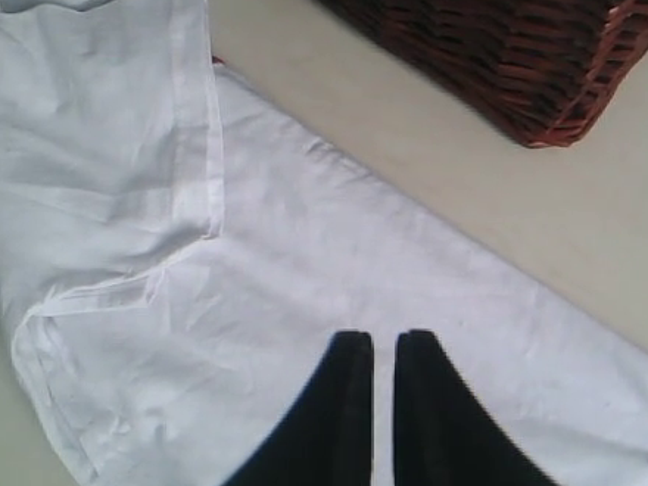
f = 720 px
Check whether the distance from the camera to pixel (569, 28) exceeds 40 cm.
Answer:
no
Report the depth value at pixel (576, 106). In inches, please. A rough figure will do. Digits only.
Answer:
14
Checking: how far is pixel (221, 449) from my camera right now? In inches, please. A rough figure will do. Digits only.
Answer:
15
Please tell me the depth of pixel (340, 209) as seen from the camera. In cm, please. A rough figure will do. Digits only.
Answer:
41
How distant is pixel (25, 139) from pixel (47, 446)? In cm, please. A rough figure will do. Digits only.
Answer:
17
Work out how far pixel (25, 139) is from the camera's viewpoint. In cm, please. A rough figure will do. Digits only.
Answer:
43
